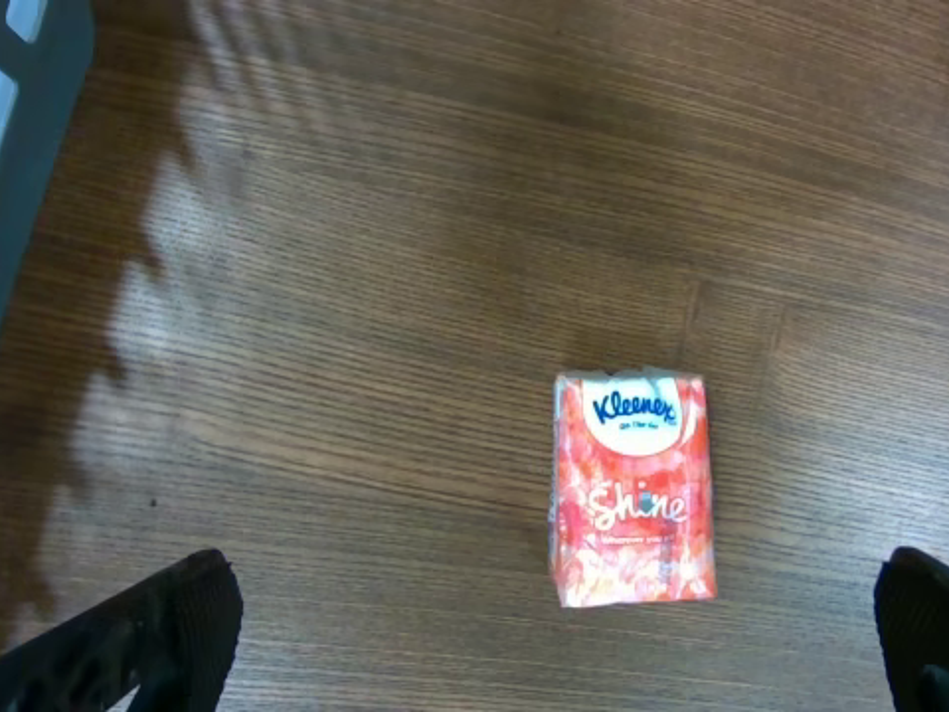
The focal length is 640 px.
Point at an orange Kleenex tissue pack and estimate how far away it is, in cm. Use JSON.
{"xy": [631, 495], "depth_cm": 20.6}
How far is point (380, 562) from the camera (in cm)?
22.2
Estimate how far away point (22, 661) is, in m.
0.063
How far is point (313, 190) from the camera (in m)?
0.220
